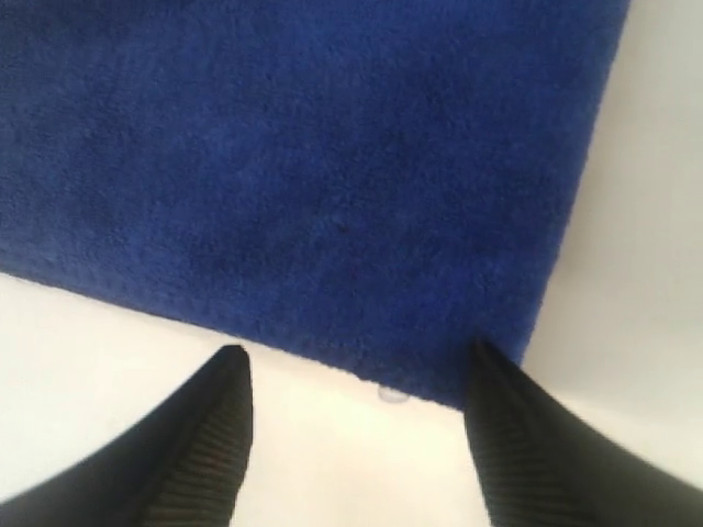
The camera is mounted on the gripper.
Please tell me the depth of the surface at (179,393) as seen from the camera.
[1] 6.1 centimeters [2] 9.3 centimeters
[2] 9.3 centimeters
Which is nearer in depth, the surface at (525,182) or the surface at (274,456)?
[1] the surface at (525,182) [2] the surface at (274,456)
[1] the surface at (525,182)
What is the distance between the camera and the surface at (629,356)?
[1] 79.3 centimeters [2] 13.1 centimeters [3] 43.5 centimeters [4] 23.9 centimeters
[2] 13.1 centimeters
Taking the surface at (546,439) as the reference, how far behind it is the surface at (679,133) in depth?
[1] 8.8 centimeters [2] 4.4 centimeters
[2] 4.4 centimeters
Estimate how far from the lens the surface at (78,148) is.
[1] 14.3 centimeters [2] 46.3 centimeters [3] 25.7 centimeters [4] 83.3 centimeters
[1] 14.3 centimeters
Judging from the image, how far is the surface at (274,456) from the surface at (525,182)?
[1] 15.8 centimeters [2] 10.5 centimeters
[2] 10.5 centimeters
